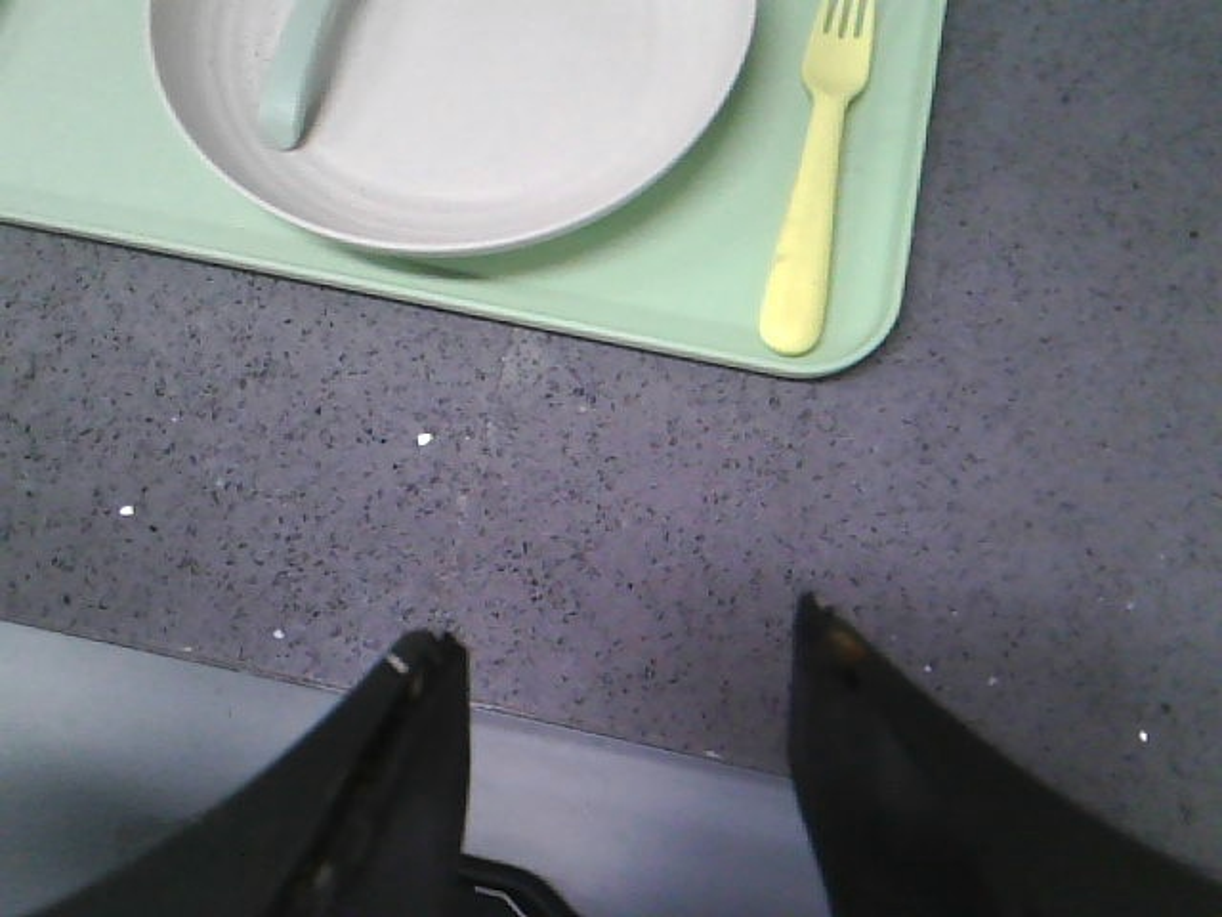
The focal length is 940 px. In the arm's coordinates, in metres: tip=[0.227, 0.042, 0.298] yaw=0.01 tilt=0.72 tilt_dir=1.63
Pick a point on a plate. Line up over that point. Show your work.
Plate: pixel (482, 125)
Spot straight below the gripper: (654, 755)
Gap right in the image: about -0.059 m
Gap up in the image: about 0.231 m
Image right, in the arm's axes = (cos(yaw), sin(yaw)) = (cos(0.01), sin(0.01)) = (1.000, 0.010)
Image up, in the arm's axes = (-sin(yaw), cos(yaw)) = (-0.010, 1.000)
Move = gap right * image right + gap up * image up = -0.059 * (1.000, 0.010) + 0.231 * (-0.010, 1.000) = (-0.061, 0.230) m
Target = tip + move = (0.227, 0.042) + (-0.061, 0.230) = (0.166, 0.272) m
Length of the move = sqrt((-0.061)^2 + 0.230^2) = 0.238 m
Lined up before moving (within 0.02 m)? 0.238 >= 0.02, so no
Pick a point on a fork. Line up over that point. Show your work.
Fork: pixel (837, 48)
Spot straight below the gripper: (654, 755)
Gap right in the image: about 0.080 m
Gap up in the image: about 0.261 m
Image right, in the arm's axes = (cos(yaw), sin(yaw)) = (cos(0.01), sin(0.01)) = (1.000, 0.010)
Image up, in the arm's axes = (-sin(yaw), cos(yaw)) = (-0.010, 1.000)
Move = gap right * image right + gap up * image up = 0.080 * (1.000, 0.010) + 0.261 * (-0.010, 1.000) = (0.077, 0.262) m
Target = tip + move = (0.227, 0.042) + (0.077, 0.262) = (0.304, 0.304) m
Length of the move = sqrt(0.077^2 + 0.262^2) = 0.273 m
Lined up before moving (within 0.02 m)? 0.273 >= 0.02, so no
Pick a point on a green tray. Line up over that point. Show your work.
Green tray: pixel (663, 276)
Spot straight below the gripper: (654, 755)
Gap right in the image: about 0.009 m
Gap up in the image: about 0.165 m
Image right, in the arm's axes = (cos(yaw), sin(yaw)) = (cos(0.01), sin(0.01)) = (1.000, 0.010)
Image up, in the arm's axes = (-sin(yaw), cos(yaw)) = (-0.010, 1.000)
Move = gap right * image right + gap up * image up = 0.009 * (1.000, 0.010) + 0.165 * (-0.010, 1.000) = (0.007, 0.165) m
Target = tip + move = (0.227, 0.042) + (0.007, 0.165) = (0.234, 0.207) m
Length of the move = sqrt(0.007^2 + 0.165^2) = 0.165 m
Lined up before moving (within 0.02 m)? 0.165 >= 0.02, so no
